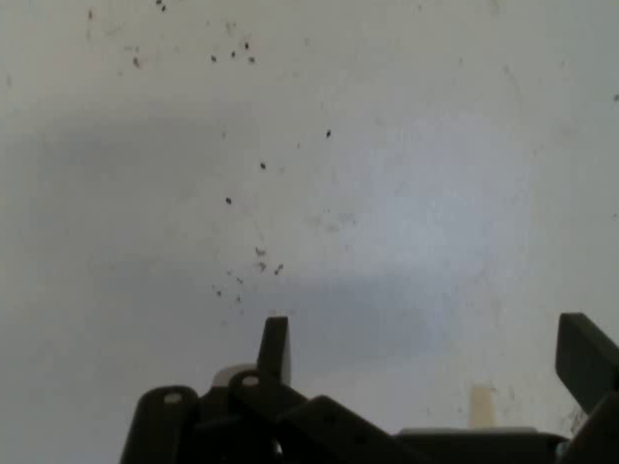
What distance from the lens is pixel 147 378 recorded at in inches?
10.38

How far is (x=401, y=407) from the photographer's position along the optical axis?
0.255m

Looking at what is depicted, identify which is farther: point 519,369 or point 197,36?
point 197,36

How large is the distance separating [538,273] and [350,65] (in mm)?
126

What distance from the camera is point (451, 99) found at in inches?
10.87

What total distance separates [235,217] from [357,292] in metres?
0.065

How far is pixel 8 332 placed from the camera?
0.887ft

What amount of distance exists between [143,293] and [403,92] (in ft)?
0.490

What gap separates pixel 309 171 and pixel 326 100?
35 mm

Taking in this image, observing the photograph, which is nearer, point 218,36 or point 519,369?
point 519,369

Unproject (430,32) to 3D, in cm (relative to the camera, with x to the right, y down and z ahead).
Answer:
(5.6, -9.3, 28.1)

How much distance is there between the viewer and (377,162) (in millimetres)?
274

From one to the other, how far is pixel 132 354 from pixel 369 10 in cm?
19.1

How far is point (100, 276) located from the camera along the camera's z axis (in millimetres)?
273

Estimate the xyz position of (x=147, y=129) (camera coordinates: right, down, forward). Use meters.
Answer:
(-0.075, -0.048, 0.281)

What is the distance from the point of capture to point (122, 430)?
260 millimetres

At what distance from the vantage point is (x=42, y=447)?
260 millimetres

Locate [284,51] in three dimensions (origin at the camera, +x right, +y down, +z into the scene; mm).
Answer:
(-12, -85, 284)

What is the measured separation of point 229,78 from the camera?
28.3 centimetres

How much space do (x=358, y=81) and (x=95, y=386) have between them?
0.181 meters
